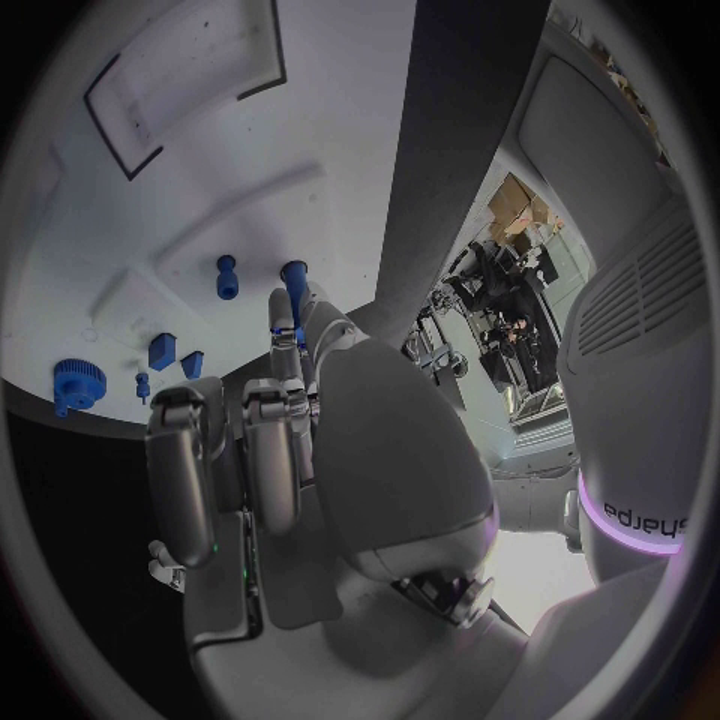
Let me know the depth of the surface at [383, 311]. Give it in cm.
30.3 centimetres.

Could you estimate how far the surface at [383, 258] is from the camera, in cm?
19.2 centimetres.

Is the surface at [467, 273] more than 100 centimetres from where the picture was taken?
Yes.

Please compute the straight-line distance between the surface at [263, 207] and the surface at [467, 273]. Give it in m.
3.085 metres.

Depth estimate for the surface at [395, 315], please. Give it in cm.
34.0 centimetres.

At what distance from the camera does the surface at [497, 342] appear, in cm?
235.1 centimetres.

